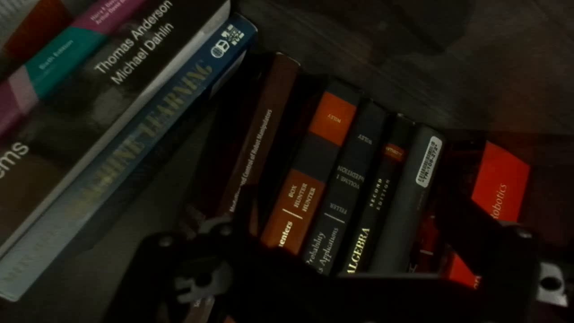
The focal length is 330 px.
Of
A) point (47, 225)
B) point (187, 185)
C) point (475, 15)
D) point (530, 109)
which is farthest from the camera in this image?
point (187, 185)

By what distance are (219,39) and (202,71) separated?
0.026 m

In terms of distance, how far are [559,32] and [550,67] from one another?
0.028 m

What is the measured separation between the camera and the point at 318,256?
249 millimetres

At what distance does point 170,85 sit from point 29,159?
0.087 metres

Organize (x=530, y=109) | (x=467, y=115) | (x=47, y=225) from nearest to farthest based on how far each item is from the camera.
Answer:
(x=47, y=225) < (x=530, y=109) < (x=467, y=115)

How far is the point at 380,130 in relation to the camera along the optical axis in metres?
0.278

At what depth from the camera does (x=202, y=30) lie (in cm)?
20.9

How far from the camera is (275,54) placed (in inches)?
10.47

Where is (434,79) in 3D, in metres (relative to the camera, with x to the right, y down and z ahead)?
(0.100, -0.056, 0.224)

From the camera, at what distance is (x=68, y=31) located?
0.636ft

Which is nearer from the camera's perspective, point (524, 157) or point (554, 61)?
point (554, 61)

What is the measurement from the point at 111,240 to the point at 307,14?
298 millimetres

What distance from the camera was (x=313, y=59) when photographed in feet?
0.841

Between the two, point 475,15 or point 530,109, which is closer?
point 475,15

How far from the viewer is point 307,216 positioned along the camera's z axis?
0.793 ft

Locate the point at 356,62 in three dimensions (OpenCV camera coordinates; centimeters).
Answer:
(5.0, -7.2, 24.0)

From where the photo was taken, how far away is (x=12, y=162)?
173 mm

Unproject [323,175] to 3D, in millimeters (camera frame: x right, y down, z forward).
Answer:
(27, 10, 250)

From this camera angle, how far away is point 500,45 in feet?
0.575

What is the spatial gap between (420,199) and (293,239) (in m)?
0.114

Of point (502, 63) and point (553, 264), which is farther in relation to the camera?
point (502, 63)

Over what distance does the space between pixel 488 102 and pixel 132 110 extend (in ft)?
0.760
